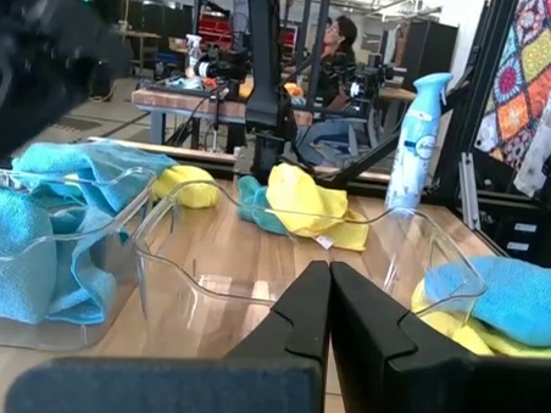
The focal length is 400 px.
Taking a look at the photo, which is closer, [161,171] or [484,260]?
[484,260]

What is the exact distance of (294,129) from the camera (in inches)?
28.79

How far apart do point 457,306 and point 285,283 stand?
0.188m

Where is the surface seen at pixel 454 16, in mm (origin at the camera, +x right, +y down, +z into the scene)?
(1420, -1512, 3069)

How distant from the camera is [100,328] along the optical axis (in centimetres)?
34.9

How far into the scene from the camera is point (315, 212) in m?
0.565

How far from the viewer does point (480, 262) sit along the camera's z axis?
0.387 meters

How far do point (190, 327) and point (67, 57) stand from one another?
237 mm

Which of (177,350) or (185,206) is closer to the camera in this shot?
(177,350)

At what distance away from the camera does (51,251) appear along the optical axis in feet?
1.079

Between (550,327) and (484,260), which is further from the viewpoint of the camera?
(484,260)

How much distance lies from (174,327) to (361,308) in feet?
1.048

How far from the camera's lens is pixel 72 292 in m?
0.332

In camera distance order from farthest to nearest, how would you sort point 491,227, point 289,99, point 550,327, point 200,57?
point 200,57 → point 491,227 → point 289,99 → point 550,327

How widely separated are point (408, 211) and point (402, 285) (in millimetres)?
244

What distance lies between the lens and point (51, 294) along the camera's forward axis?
32.1cm

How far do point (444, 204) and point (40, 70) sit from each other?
73.2cm

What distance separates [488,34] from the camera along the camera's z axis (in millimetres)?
673

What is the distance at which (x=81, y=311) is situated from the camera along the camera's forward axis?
34.2 cm

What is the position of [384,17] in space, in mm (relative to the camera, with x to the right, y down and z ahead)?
(920, -1591, 3290)

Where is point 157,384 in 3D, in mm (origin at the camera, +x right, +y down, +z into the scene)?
(-10, 16, 35)

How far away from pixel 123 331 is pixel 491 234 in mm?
754

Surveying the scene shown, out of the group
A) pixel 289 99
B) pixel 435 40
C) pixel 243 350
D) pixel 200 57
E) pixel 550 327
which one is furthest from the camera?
pixel 435 40
